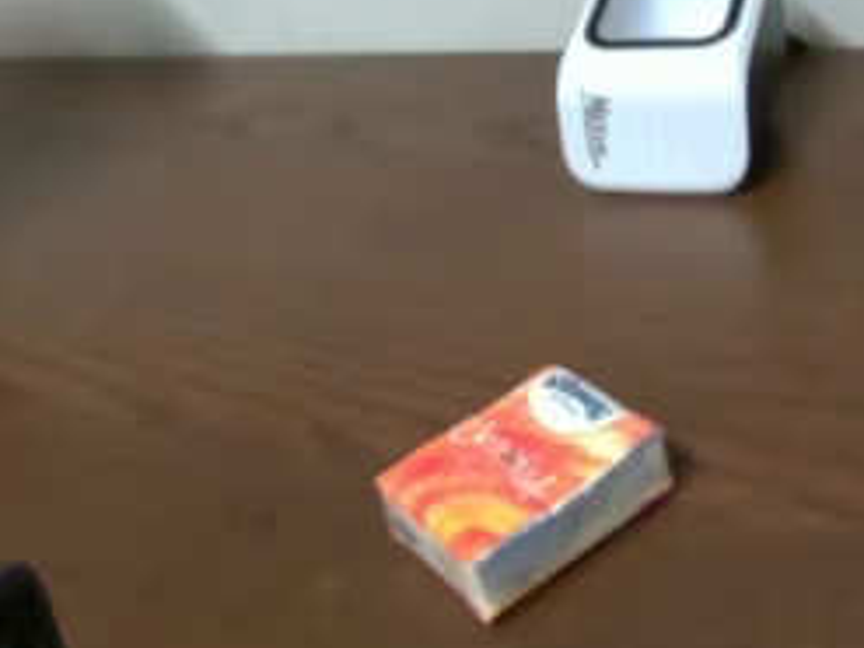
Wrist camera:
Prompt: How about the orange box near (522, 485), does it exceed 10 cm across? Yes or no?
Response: no

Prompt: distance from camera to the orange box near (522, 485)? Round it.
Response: around 33 cm

